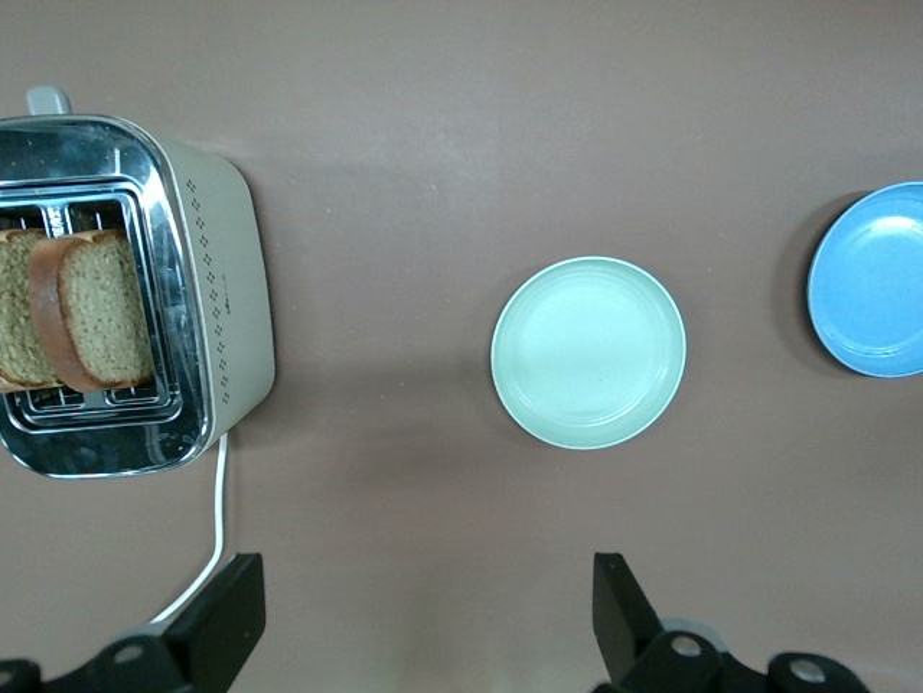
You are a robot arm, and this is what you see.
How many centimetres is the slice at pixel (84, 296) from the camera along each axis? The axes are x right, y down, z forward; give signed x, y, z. (-24.2, -3.6, 35.1)
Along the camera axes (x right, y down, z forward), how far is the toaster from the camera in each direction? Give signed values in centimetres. (-25.2, -11.6, 36.0)
